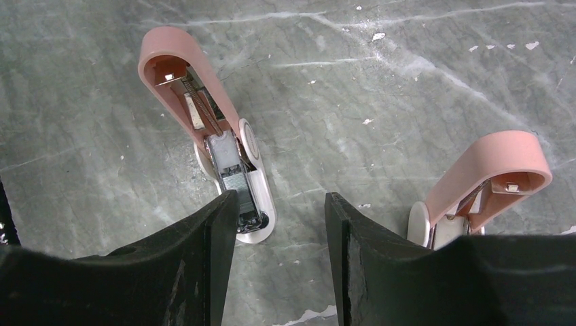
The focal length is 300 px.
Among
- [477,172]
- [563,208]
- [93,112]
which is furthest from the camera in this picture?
[93,112]

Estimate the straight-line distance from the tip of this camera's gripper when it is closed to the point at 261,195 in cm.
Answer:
1.6

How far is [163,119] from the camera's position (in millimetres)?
176

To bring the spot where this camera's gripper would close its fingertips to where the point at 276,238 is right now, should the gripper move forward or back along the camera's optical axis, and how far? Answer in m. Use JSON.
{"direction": "forward", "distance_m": 0.019}

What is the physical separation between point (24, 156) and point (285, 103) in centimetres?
16.9

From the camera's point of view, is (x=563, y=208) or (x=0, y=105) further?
(x=0, y=105)

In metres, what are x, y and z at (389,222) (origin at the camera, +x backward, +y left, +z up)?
(-0.163, -0.053, -0.034)

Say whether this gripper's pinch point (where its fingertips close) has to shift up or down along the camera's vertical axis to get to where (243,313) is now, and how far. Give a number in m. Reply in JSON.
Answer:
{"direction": "down", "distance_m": 0.069}

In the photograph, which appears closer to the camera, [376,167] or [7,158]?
[376,167]

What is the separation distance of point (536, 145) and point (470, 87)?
7.6cm

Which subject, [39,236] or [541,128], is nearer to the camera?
[541,128]

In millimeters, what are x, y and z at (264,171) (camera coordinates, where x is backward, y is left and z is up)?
(-168, 16, -6)

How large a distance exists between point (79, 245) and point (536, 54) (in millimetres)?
286

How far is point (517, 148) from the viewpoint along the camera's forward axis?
94 millimetres

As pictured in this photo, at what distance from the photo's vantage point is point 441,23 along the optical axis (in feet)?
0.54

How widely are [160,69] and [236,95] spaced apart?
6.4cm

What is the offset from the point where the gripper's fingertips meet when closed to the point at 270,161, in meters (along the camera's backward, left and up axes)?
(-0.021, 0.007, 0.019)

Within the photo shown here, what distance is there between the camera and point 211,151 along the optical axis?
0.15 metres

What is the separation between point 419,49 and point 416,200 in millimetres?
85

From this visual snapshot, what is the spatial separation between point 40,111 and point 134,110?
63 mm

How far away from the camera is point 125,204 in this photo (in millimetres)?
177

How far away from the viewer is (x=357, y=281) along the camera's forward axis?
76 millimetres

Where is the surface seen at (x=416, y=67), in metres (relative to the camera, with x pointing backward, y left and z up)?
(-0.164, -0.069, 0.053)

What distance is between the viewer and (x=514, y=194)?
107 mm

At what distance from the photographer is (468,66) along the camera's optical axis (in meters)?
0.16

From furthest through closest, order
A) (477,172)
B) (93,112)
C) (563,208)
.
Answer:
(93,112), (563,208), (477,172)

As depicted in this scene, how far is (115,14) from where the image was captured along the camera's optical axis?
7.11 inches
